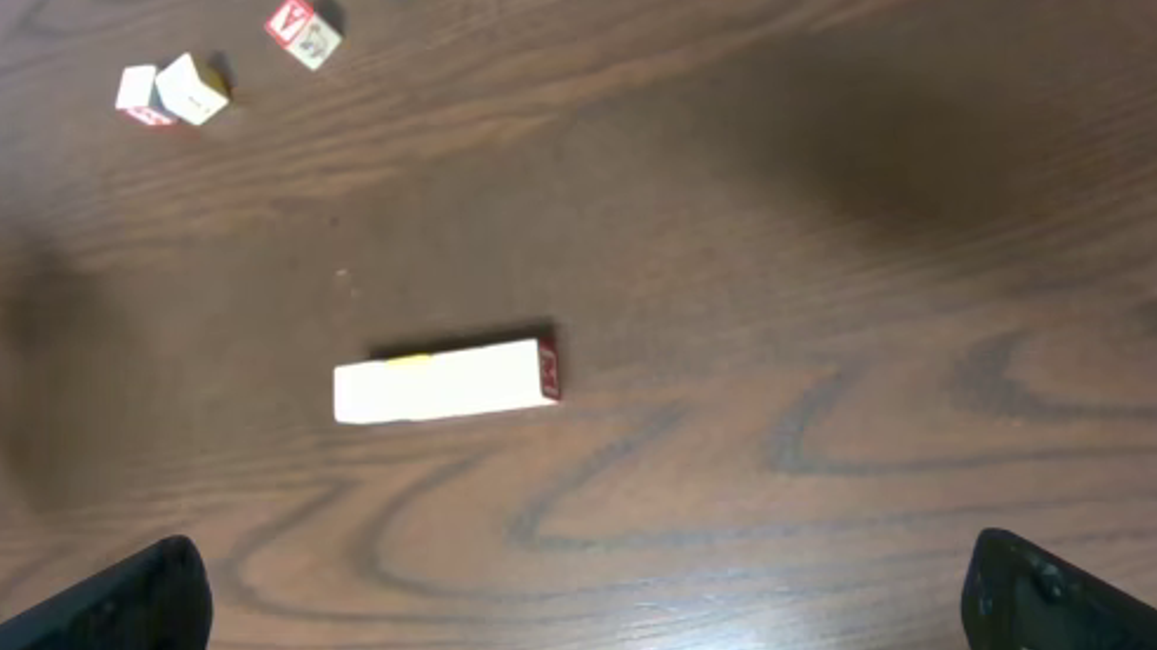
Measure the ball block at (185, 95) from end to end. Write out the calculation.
Physical span ≈ 3.9 cm
Endpoints: (170, 111), (211, 69)
Apparent span = √((211 - 170)² + (111 - 69)²) = 59 px
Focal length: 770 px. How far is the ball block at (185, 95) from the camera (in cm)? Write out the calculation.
Depth = focal length · physical span / apparent span = 770 · 3.9 / 59 = 50.9 cm
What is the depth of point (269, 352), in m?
0.477
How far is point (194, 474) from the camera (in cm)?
47.7
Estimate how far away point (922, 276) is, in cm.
35.9
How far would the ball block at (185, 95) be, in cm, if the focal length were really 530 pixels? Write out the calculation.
Depth = focal length · physical span / apparent span = 530 · 3.9 / 59 = 35.0 cm
